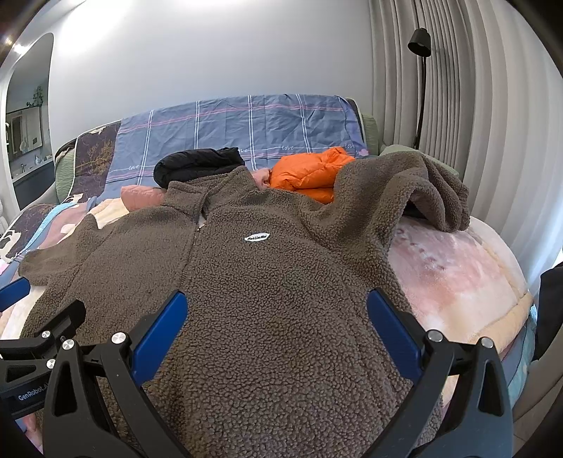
What's the depth of the spot at (156, 120) in this frame? Use a full sentence.
The z-distance from the camera to the spot at (156, 120) is 98.5 cm.
Looking at this photo, is the spot at (175, 206) or the spot at (379, 119) farther from where the picture was taken? Use a full sentence.
Between the spot at (175, 206) and the spot at (379, 119), the more distant from the lens is the spot at (379, 119).
Can you measure the spot at (156, 120) to the spot at (257, 354)? Reply in plain English.
Straight-line distance, the spot at (156, 120) to the spot at (257, 354): 129.6 cm.
What's the depth to the spot at (120, 289)? Use a full sentence.
From the viewpoint of this photo, the spot at (120, 289) is 23.7 cm away.
farther from camera: the spot at (229, 378) than the spot at (452, 159)? (yes/no)
No.
